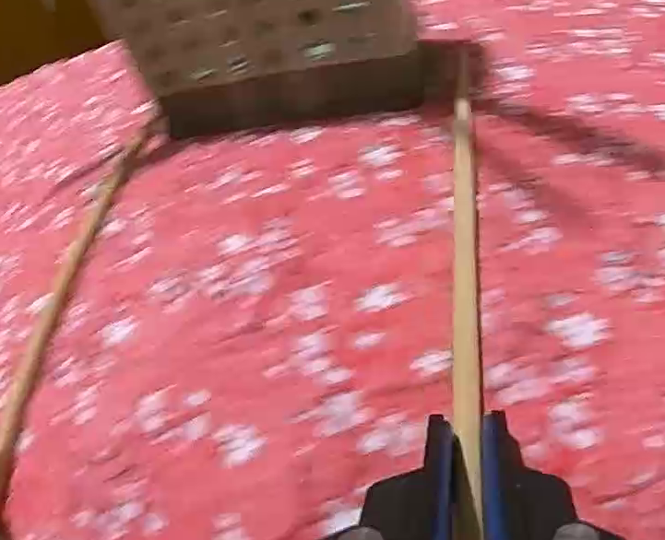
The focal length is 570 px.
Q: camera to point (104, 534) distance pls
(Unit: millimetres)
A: 138
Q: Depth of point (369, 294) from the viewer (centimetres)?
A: 16.4
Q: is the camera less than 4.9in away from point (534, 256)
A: no
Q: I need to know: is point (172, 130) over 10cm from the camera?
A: yes
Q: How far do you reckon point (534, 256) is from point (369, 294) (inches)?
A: 1.9
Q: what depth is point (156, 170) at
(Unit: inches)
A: 9.7
